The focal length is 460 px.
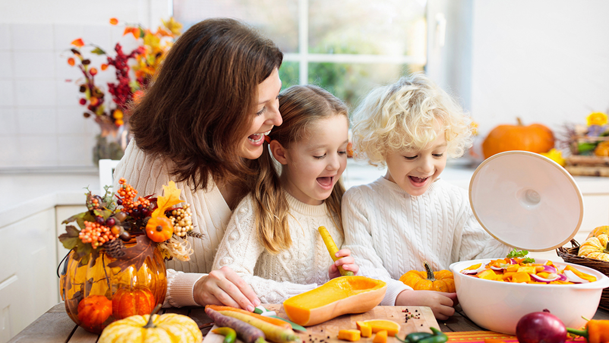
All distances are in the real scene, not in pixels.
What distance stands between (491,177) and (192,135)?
0.70 metres

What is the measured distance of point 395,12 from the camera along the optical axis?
271 centimetres

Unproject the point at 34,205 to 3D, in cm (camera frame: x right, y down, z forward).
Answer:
(-99, 13, 170)

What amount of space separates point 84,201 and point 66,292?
113 cm

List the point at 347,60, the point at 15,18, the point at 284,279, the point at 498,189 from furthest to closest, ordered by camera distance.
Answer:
the point at 347,60 > the point at 15,18 > the point at 284,279 > the point at 498,189

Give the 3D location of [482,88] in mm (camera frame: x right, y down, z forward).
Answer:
(1002, -467, 2603)

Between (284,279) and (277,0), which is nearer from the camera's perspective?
(284,279)

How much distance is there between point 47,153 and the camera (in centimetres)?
240

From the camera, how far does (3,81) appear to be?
2.30 metres

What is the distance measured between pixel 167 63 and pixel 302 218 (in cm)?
53

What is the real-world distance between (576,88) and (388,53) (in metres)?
1.07

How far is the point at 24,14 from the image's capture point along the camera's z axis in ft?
7.52

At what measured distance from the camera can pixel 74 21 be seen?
234 centimetres

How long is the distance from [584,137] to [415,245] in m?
1.49

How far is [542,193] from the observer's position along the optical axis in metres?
0.97

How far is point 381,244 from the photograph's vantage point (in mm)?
1263

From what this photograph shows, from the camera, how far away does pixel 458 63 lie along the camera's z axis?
2.72 m

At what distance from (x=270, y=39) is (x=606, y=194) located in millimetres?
1797

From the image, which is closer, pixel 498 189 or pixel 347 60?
pixel 498 189

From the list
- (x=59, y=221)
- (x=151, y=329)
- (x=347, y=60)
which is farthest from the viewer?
(x=347, y=60)

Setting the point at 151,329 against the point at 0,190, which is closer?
the point at 151,329

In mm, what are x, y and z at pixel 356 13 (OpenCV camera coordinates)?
(299, -910, 2689)

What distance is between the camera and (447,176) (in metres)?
2.27
